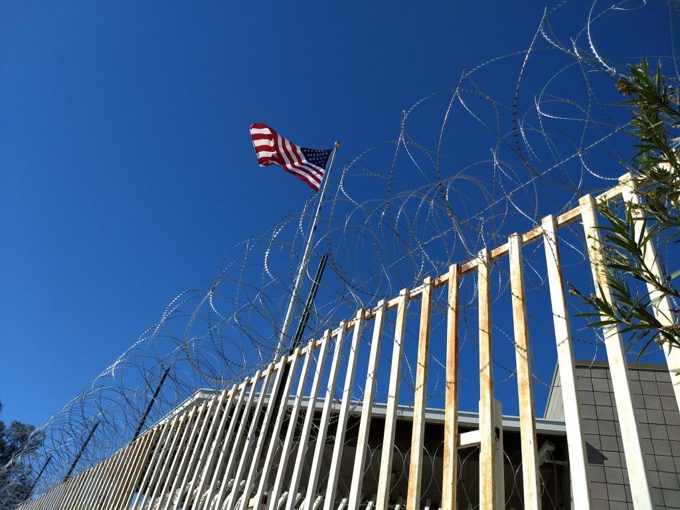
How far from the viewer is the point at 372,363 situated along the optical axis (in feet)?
11.2

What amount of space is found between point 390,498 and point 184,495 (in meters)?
4.11

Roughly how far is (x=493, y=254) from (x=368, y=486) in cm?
694

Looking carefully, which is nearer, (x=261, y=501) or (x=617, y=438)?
(x=261, y=501)

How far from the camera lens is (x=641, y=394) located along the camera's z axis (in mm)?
7070

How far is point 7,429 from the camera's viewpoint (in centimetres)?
4272

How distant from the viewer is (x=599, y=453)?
683 cm

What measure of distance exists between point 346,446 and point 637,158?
7201mm

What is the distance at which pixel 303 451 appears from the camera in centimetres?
374

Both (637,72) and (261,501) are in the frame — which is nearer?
(637,72)

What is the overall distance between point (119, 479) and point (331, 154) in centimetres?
680

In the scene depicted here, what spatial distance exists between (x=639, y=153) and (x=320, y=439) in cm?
250

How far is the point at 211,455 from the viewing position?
512cm

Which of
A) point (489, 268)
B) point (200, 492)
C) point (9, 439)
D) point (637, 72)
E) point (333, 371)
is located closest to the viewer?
point (637, 72)

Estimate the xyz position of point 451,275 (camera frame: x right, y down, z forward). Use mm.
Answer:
(642, 121, 3113)

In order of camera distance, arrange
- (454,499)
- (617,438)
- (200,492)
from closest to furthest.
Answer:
(454,499) → (200,492) → (617,438)

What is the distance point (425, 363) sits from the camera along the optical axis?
9.83 feet

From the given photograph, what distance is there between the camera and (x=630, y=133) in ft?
6.56

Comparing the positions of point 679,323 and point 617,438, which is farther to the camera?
point 617,438

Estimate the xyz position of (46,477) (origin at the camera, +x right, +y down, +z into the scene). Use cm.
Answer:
(-549, 415, 1008)

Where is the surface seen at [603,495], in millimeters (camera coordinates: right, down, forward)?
(3207, 2916, 6555)

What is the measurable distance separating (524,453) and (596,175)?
125 cm

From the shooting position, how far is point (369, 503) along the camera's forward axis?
5902 millimetres
